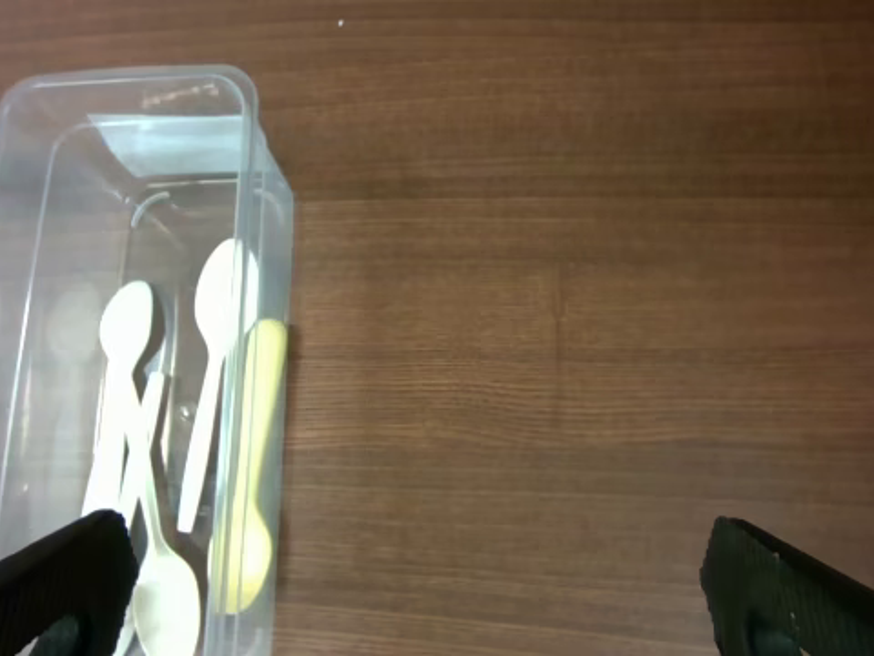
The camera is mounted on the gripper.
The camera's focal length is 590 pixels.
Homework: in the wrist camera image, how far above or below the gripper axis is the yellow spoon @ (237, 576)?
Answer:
6.6 inches down
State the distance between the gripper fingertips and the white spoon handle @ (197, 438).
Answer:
11.0 inches
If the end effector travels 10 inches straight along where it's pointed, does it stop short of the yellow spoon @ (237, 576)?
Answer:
Nope
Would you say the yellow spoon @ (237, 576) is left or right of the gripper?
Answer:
Left
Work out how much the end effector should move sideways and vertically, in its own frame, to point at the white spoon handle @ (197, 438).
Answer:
5.1 inches left, 5.1 inches down
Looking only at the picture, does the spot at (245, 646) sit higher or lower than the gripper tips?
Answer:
Lower
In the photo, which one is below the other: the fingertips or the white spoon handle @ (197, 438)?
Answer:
The fingertips
